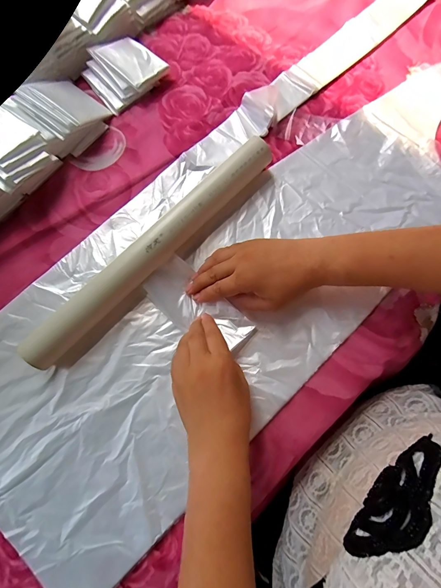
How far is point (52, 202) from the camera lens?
15.11 inches

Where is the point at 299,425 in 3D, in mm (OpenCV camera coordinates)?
(86, 142, 323)

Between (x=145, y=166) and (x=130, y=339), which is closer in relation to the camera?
(x=130, y=339)

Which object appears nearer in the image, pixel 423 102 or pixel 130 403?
pixel 130 403

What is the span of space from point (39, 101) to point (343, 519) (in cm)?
57.3

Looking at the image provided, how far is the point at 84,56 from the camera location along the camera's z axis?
0.41 m

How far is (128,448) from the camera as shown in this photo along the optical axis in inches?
12.48

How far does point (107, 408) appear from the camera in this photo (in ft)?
1.07

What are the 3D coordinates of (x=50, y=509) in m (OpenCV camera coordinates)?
(-0.171, 0.217, 0.301)

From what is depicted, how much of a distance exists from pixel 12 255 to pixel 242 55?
16.41 inches

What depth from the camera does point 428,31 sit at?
432 mm

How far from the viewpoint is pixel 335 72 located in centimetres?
41.4

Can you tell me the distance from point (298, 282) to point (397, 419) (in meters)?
0.20

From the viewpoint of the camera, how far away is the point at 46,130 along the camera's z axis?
0.37 metres

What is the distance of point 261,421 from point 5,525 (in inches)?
10.85

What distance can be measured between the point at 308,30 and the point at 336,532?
62.2 cm

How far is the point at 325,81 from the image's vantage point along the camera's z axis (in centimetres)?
41.0

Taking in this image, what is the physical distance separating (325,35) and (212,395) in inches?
20.28

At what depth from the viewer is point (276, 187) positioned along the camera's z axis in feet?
1.25

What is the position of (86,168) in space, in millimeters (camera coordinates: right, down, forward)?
(-178, -167, 397)

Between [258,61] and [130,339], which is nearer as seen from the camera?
[130,339]
